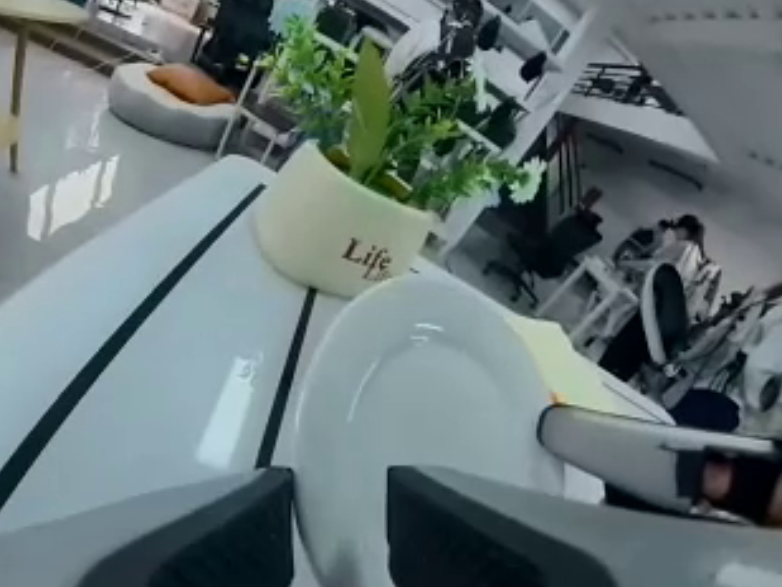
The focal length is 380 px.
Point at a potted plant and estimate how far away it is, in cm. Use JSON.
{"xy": [350, 211], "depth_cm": 23.5}
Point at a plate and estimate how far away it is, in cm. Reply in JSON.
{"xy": [423, 373], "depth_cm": 14.5}
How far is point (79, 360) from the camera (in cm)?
13.1
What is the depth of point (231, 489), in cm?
8.4
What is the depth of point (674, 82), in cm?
280.2
